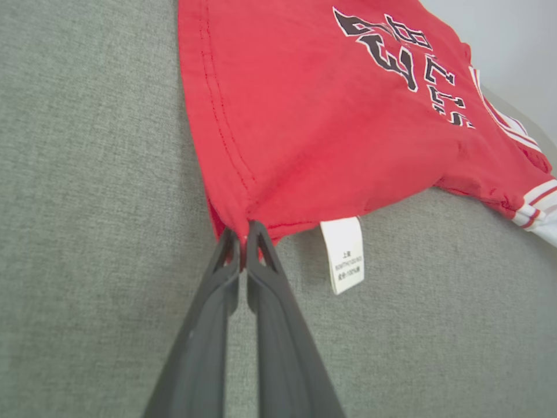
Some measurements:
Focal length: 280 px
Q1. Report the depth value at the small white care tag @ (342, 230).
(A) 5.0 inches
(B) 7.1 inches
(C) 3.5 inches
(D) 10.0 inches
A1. A

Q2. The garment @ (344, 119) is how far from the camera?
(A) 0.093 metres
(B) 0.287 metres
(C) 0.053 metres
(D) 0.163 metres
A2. D

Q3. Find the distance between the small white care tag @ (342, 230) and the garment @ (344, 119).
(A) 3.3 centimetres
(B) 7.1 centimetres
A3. B

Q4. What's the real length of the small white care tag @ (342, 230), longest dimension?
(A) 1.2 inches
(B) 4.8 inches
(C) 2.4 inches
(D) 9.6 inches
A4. A

